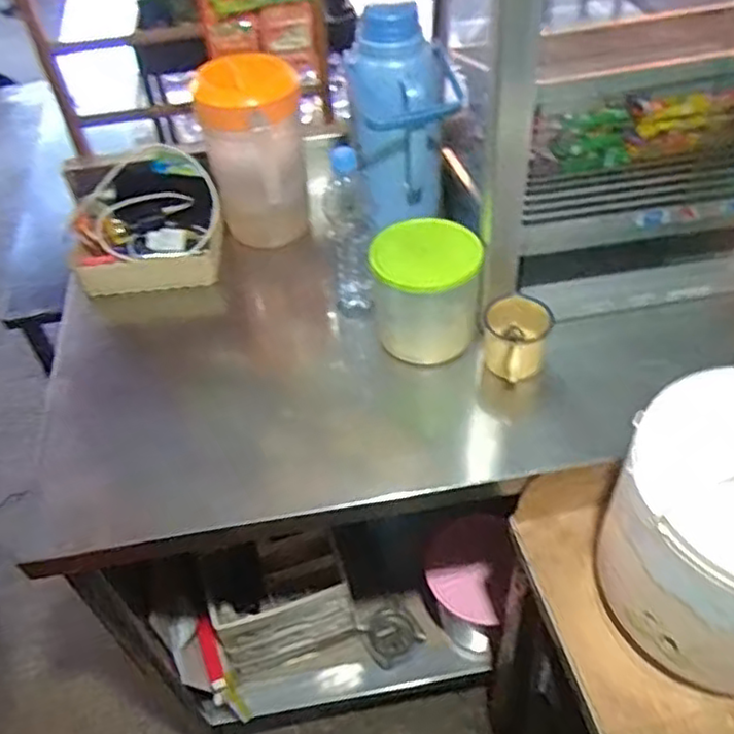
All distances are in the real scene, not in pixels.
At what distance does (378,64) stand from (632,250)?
0.421 meters

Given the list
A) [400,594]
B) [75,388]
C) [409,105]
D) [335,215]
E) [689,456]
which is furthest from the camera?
[400,594]

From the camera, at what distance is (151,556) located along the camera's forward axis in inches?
32.24

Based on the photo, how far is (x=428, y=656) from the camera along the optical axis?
1359 millimetres

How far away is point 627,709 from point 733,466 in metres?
0.292

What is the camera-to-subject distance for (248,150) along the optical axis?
1.055m

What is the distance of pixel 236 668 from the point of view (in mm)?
1307

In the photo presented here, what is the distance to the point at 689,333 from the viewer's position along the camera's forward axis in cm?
101.9

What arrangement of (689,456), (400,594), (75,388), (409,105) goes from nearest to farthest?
(689,456) < (409,105) < (75,388) < (400,594)

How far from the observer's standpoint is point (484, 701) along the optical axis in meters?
1.448

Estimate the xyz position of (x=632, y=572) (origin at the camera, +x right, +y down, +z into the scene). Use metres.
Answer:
(0.271, 0.210, 0.718)

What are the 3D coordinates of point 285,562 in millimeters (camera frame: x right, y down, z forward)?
(-140, 336, 1206)

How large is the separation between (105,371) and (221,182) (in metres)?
0.351

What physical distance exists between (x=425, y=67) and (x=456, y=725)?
1.232 metres

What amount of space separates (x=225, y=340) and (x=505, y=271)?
21.90 inches

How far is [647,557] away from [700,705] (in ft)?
0.628

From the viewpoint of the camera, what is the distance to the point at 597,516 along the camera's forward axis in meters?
0.842

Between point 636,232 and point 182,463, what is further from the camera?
point 182,463

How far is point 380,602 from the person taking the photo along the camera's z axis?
1.420 m

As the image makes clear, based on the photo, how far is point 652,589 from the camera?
679 mm

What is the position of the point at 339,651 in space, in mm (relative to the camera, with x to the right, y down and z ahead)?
(-54, 551, 1364)

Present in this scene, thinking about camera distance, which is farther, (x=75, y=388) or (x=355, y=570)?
(x=355, y=570)

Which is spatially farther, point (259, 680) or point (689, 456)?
point (259, 680)
